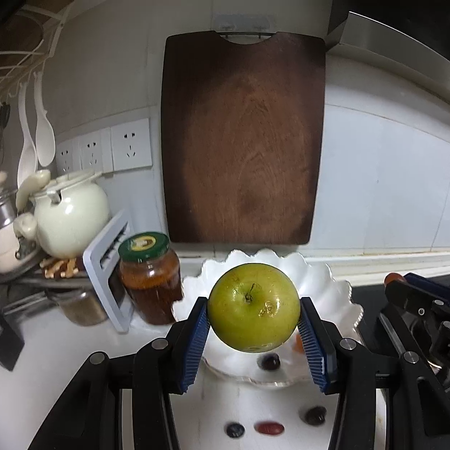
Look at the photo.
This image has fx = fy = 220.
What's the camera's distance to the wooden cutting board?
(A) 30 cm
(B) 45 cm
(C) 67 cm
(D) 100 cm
(A)
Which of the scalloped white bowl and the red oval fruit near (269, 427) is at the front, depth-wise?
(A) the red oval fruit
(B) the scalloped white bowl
(A)
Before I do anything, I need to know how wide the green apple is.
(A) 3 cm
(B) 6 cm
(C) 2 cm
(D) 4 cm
(D)
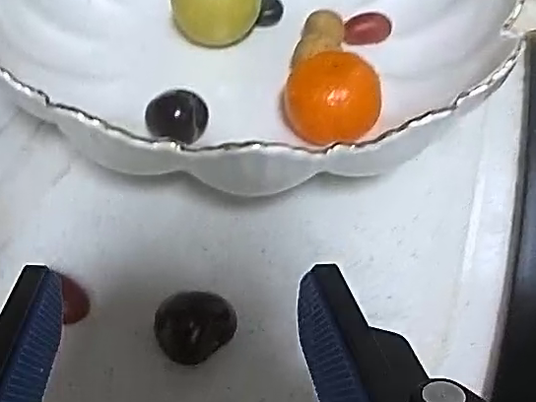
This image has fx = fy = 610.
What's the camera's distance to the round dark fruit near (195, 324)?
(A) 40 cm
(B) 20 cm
(B)
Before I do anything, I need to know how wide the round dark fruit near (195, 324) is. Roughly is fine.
3 cm
